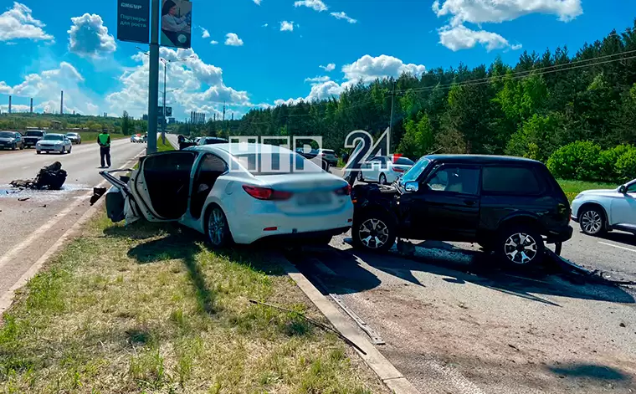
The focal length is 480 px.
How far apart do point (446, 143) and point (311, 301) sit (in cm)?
6379

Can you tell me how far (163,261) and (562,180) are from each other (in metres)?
28.8

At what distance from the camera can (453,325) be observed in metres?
4.60

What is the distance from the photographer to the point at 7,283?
5160 mm

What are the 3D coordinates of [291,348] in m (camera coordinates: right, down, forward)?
(-0.20, 1.15, 3.67)

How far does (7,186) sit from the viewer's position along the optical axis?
539 inches

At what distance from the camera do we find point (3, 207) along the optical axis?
1032cm

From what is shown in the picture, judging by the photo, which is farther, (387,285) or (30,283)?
(387,285)

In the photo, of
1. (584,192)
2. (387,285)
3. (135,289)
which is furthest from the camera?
(584,192)

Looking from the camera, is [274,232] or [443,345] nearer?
[443,345]

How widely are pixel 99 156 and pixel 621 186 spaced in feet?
96.6

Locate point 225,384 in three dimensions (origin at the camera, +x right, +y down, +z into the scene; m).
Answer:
(-0.59, 1.20, 3.10)

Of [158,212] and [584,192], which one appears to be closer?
[158,212]

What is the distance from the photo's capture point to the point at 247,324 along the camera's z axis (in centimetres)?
409

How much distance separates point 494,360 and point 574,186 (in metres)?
23.6

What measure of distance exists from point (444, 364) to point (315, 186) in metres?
3.23

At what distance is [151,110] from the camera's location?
1224cm

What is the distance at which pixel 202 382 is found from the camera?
3.11 m

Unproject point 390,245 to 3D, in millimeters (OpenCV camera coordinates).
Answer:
(1113, 746, 7410)

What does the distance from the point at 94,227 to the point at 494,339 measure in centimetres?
637

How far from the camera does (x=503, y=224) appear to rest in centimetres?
697

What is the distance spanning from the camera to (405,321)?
465 centimetres

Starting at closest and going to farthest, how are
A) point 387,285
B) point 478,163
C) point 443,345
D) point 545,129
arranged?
point 443,345
point 387,285
point 478,163
point 545,129
